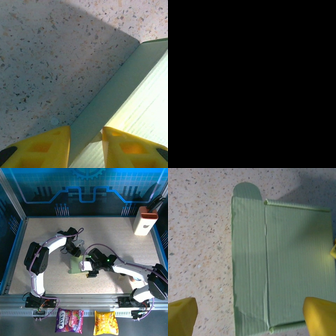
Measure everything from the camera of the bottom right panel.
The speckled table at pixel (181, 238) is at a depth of 171 mm.
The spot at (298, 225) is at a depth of 170 mm.
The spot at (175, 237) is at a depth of 169 mm.
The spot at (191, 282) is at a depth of 169 mm.
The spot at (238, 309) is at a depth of 133 mm.
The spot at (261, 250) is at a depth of 149 mm.
